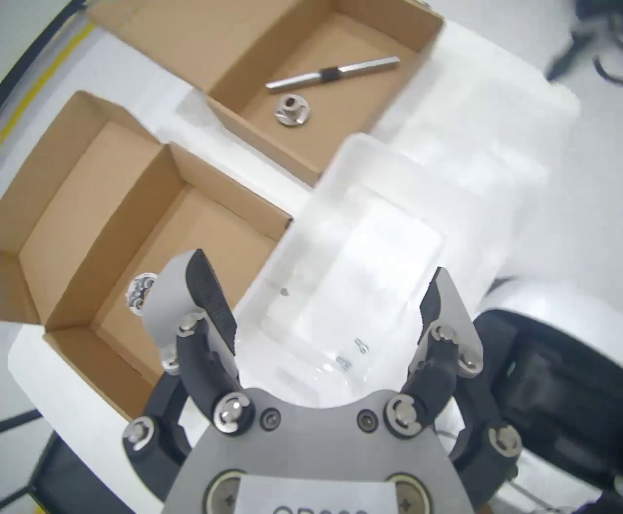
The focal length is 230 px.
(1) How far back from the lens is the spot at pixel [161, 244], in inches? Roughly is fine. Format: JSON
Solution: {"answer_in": 15}
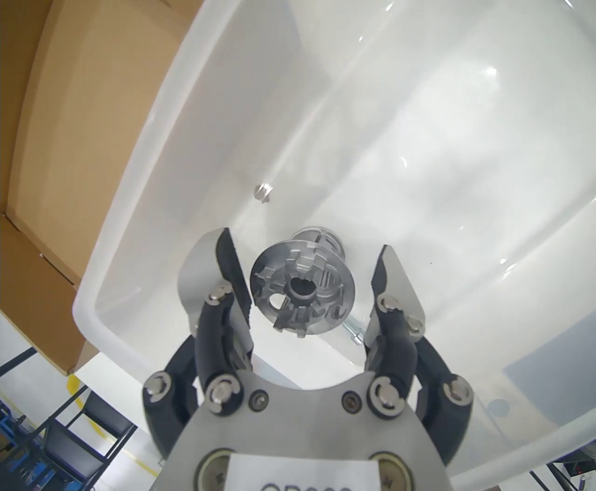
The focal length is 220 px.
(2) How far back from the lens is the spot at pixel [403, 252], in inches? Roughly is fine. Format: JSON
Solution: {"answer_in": 7}
